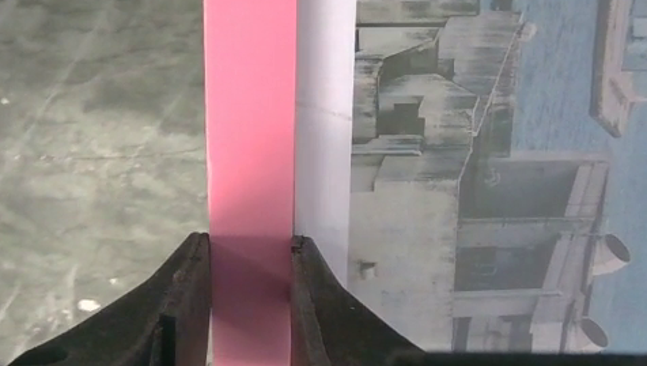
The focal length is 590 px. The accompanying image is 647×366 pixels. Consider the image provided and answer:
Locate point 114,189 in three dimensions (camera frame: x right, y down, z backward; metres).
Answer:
(-0.075, 0.002, -0.205)

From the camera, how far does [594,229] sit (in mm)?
175

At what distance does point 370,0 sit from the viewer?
0.149 meters

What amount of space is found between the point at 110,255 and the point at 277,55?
0.124 metres

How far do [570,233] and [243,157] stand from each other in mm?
100

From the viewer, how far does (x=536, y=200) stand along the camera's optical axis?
0.170m

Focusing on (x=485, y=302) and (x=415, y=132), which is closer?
(x=415, y=132)

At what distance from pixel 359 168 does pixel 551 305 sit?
75 millimetres

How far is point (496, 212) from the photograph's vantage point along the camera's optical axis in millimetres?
170

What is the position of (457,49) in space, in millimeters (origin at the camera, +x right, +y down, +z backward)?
(34, -34, -153)

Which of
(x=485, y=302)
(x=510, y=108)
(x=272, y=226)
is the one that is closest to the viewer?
(x=272, y=226)

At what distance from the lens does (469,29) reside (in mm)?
152

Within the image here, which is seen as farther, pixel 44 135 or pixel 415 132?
pixel 44 135

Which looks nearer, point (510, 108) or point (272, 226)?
point (272, 226)

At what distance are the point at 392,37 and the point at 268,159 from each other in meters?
0.048

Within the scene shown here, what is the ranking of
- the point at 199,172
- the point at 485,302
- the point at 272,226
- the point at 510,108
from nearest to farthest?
1. the point at 272,226
2. the point at 510,108
3. the point at 485,302
4. the point at 199,172

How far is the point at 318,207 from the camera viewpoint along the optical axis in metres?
0.163

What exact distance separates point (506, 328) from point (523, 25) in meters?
0.090

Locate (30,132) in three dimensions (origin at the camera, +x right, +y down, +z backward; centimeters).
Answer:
(-10.4, -1.8, -19.9)

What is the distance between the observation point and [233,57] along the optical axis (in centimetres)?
12.5

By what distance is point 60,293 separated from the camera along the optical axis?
21.9 centimetres

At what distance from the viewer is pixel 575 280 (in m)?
0.181

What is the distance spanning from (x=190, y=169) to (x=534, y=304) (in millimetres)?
118
